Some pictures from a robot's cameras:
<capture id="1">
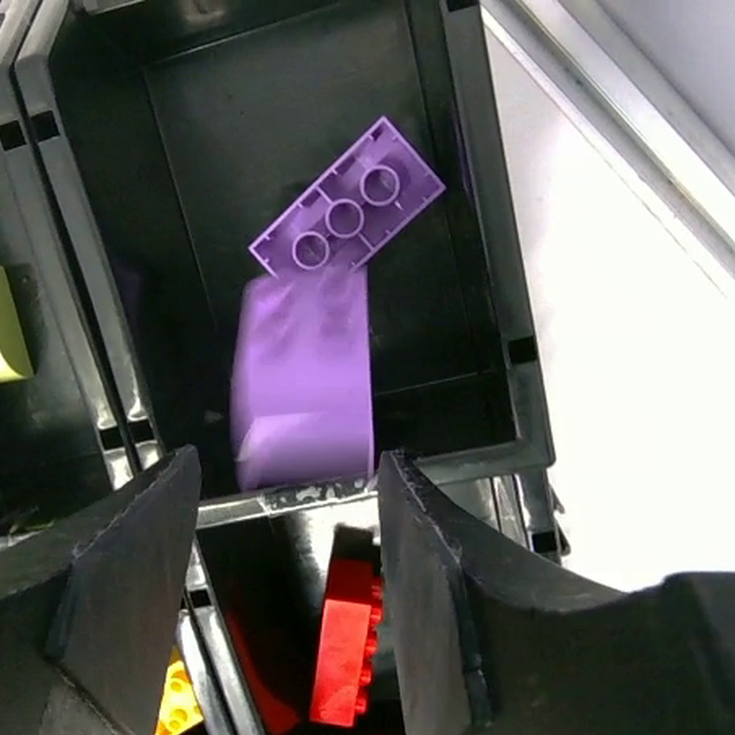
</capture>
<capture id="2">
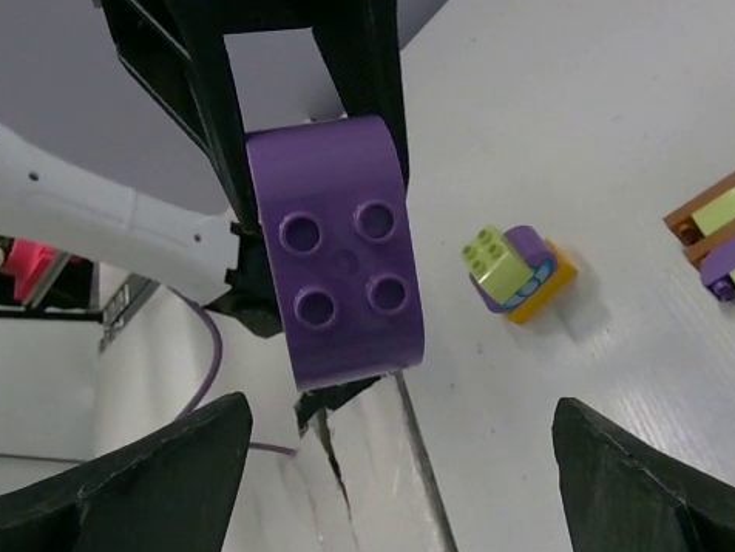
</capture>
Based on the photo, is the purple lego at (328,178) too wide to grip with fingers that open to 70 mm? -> no
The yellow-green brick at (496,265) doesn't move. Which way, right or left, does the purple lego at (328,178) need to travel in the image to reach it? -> right
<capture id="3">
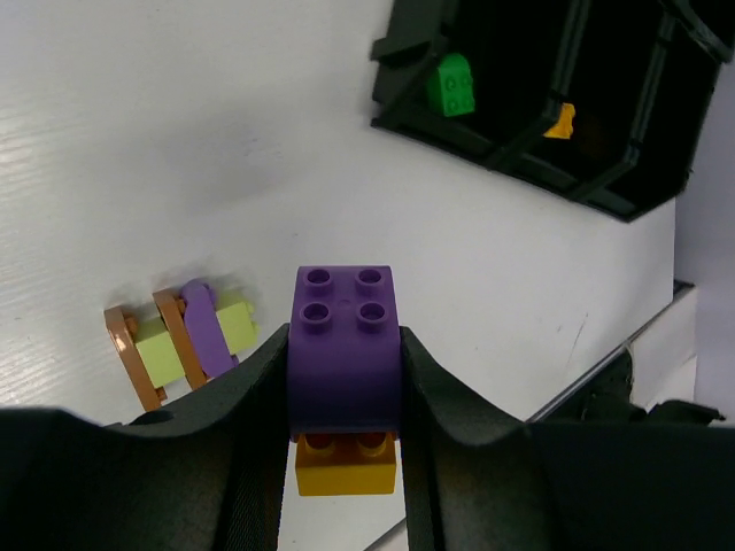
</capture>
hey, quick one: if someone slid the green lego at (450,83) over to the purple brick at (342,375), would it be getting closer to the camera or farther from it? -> closer
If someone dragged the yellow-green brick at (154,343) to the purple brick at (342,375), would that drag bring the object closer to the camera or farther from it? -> closer
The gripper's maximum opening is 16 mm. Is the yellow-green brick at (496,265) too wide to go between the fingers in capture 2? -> yes
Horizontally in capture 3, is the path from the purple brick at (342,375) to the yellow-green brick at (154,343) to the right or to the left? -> left
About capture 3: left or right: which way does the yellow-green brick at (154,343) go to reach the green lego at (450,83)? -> right
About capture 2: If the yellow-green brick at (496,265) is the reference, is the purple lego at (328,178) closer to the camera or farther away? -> closer
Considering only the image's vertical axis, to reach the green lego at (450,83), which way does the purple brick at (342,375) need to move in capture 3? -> up
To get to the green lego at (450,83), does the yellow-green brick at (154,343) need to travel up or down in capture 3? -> up
